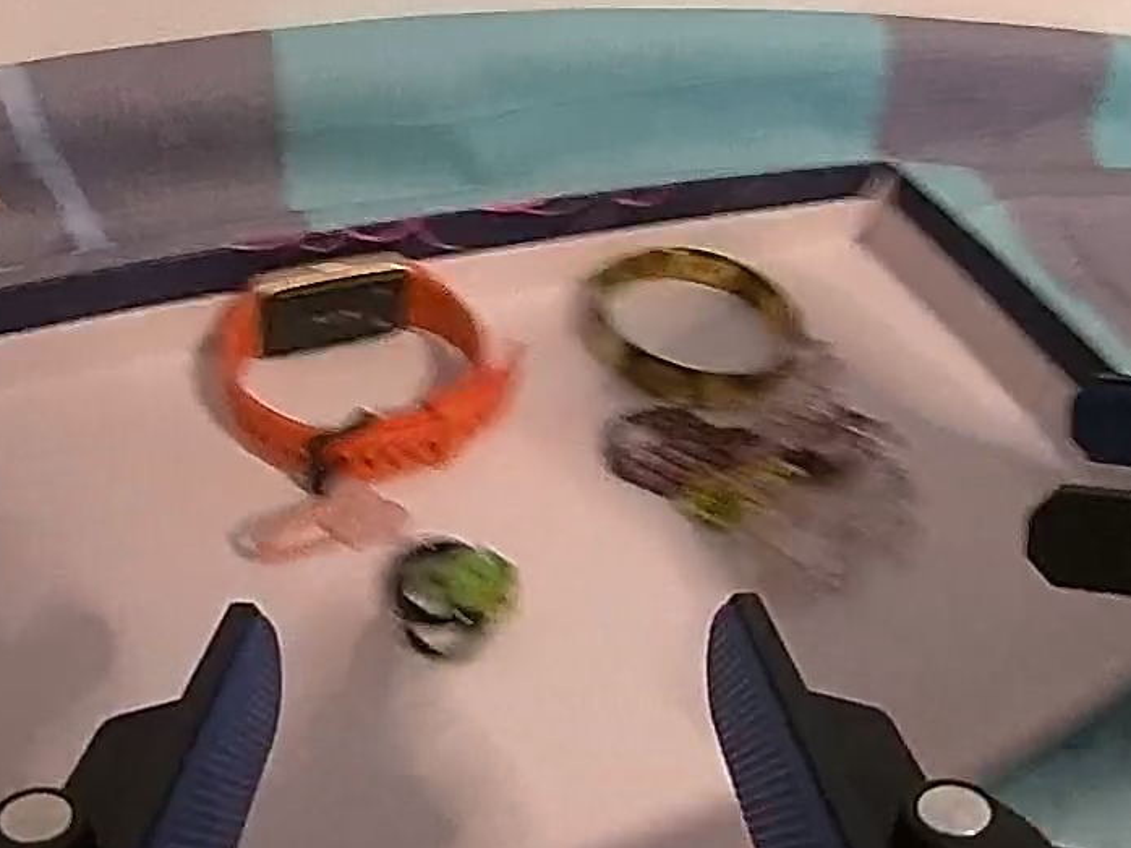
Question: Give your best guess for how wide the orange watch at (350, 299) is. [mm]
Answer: Maybe 67mm.

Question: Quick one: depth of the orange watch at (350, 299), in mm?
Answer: It's 253mm away.

